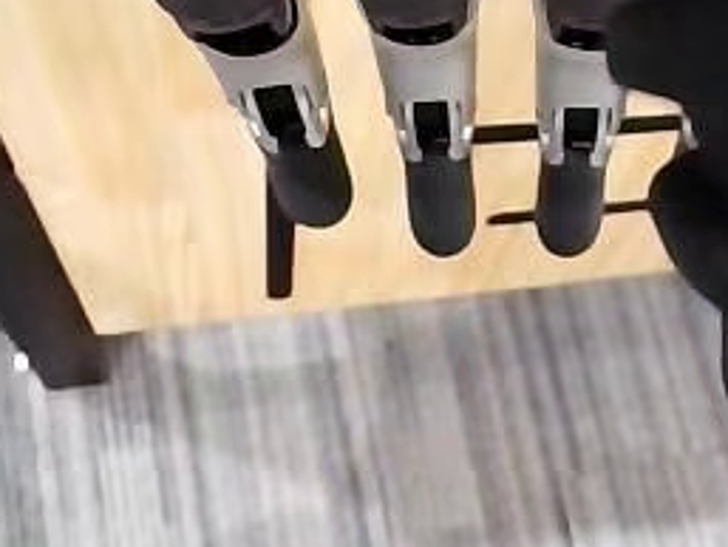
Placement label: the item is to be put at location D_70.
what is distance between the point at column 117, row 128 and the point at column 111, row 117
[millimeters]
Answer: 6
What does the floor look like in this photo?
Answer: The floor is covered in a grey, streaked material that resembles carpet.
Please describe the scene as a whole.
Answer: Several grey and black mechanical fingers extend down from the top of the view, in front of a pale wooden surface bearing dark, narrow bars or slots. A dark upright piece stands along the left side. A streaked grey floor fills the lower part of the view.
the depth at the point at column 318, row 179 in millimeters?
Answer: 171
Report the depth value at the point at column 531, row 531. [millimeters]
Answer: 609
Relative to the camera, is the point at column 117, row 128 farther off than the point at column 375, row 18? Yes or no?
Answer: Yes.
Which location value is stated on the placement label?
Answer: D_70
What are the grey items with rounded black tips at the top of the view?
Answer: They are the fingers of a robotic hand or gripper.
